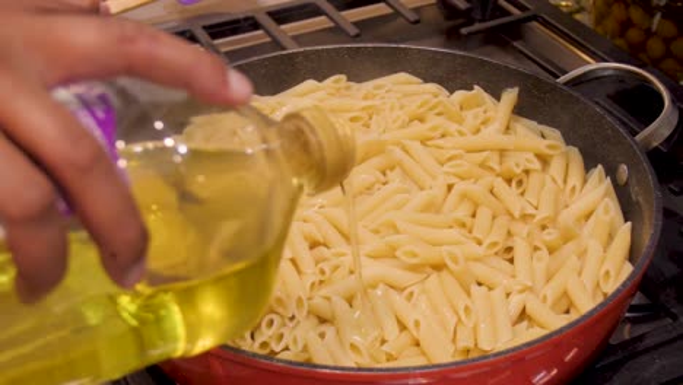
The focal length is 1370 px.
**Question:** Tell me the depth offset from the pan rim at (527, 344) to the pan handle at (653, 129). (Unit: meters) Format: JSON
**Answer:** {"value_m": 0.180}

**Question:** Measured from the camera, is pixel (69, 47) farther than pixel (423, 210)? Format: JSON
**Answer:** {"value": false}

**Question:** How long would a straight line from the pan rim at (527, 344) to pixel (559, 126) be (meters)? Format: JSON
**Answer:** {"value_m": 0.291}

**Question:** Give me the direct distance from the pan handle at (653, 129) to pixel (423, 210). (Unit: meters) Format: JSON
**Answer:** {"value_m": 0.159}

**Question:** Please tell me the depth of pixel (510, 213) as seen from the camera. (Unit: meters) Format: JSON
**Answer:** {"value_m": 0.899}

**Question:** Distance of pixel (69, 47) relative to pixel (510, 213) (meters)? Format: JSON
**Answer:** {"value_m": 0.396}

